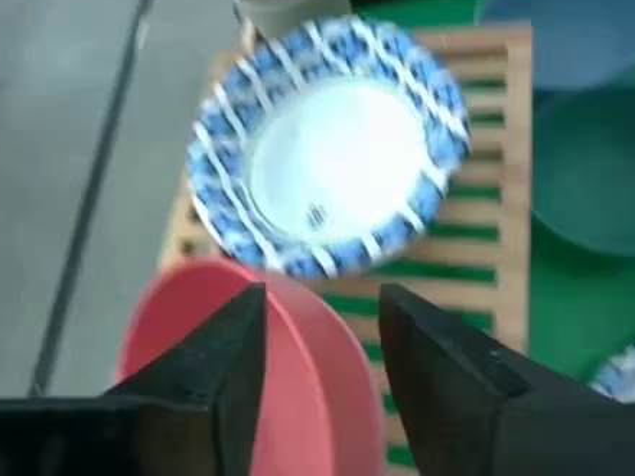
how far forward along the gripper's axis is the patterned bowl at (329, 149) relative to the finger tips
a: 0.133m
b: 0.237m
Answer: b
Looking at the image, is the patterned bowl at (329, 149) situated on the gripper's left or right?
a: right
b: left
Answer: a
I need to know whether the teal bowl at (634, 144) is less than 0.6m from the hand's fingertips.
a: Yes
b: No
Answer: a
